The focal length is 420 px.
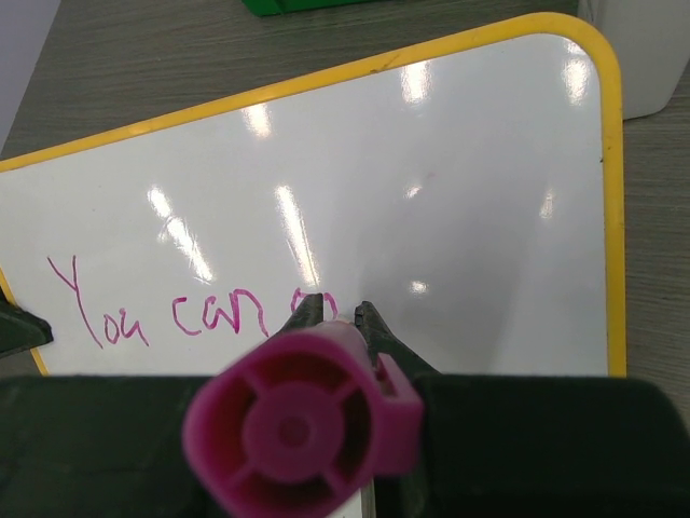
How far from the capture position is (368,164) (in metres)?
0.161

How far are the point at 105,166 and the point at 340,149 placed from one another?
12.5 cm

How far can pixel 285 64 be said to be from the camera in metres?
0.413

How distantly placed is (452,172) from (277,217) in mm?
76

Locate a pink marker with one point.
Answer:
(297, 426)

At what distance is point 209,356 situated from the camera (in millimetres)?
226

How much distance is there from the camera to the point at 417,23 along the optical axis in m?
0.356

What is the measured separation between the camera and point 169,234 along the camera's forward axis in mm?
209

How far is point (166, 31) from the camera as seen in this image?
1.670ft

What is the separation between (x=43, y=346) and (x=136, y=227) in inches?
5.56

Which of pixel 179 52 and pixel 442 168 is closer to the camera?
pixel 442 168

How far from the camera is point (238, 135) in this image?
17.6 centimetres

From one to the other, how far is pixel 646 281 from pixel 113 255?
0.310 m

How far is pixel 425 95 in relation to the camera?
0.145 meters

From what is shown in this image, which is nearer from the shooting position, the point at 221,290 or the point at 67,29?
the point at 221,290

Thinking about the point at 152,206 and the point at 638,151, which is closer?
the point at 152,206

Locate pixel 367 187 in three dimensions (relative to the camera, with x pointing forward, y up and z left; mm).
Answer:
(164, 28, -8)

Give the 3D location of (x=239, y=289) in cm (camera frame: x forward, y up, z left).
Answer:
(20.4, -1.5, 5.2)
